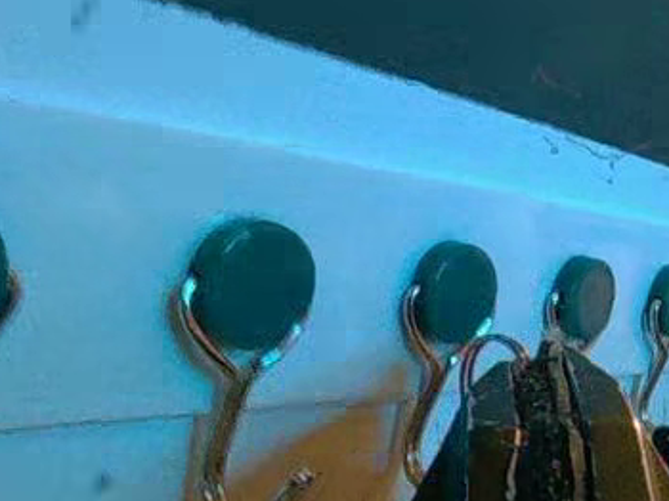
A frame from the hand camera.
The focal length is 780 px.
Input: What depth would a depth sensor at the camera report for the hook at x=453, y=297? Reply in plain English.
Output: Seen from the camera, the hook at x=453, y=297 lies at a depth of 5.0 in.
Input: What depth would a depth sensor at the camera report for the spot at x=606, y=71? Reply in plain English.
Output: Seen from the camera, the spot at x=606, y=71 lies at a depth of 6.4 in.
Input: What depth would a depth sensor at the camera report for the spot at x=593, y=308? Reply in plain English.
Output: Seen from the camera, the spot at x=593, y=308 lies at a depth of 6.2 in.
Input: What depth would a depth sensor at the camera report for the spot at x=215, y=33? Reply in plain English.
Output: Seen from the camera, the spot at x=215, y=33 lies at a depth of 4.0 in.
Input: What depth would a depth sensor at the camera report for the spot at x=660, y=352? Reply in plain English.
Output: Seen from the camera, the spot at x=660, y=352 lies at a depth of 7.2 in.
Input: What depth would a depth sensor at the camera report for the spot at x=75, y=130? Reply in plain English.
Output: Seen from the camera, the spot at x=75, y=130 lies at a depth of 3.5 in.
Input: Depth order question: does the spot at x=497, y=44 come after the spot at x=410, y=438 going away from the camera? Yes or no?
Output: yes
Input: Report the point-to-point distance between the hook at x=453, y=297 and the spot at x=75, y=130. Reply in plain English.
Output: The distance of the hook at x=453, y=297 from the spot at x=75, y=130 is about 2.5 in.
